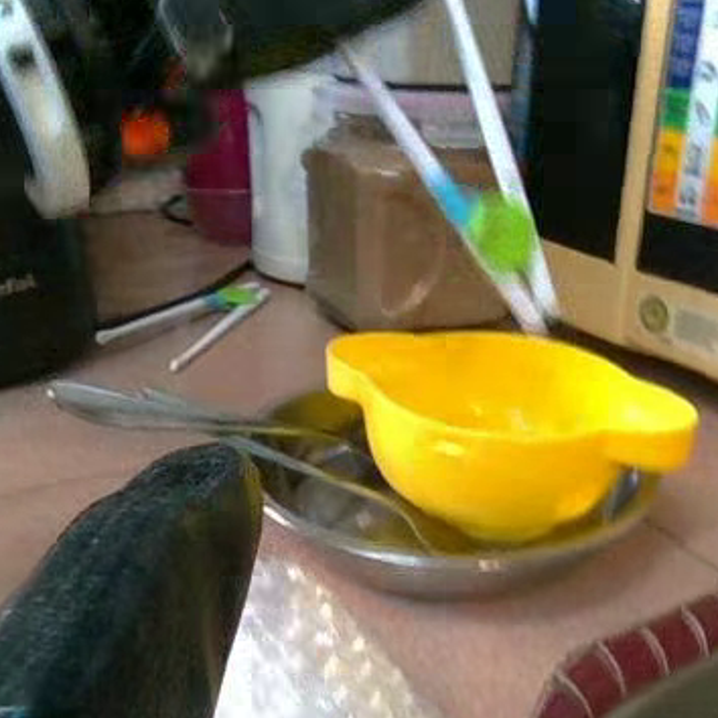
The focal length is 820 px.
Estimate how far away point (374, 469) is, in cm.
31.8
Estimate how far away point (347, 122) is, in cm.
46.1
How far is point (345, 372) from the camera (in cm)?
30.8
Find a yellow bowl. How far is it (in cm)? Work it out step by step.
Location: (489, 467)
Opposite edges: (370, 438), (692, 438)
Span in pixels = 692 − 370 = 322 px
Real span ≈ 11.4 cm
Depth = focal length × real span / span in pixels = 820 × 11.4 / 322 = 29.0 cm
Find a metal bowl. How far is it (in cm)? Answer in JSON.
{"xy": [372, 562], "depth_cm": 26.2}
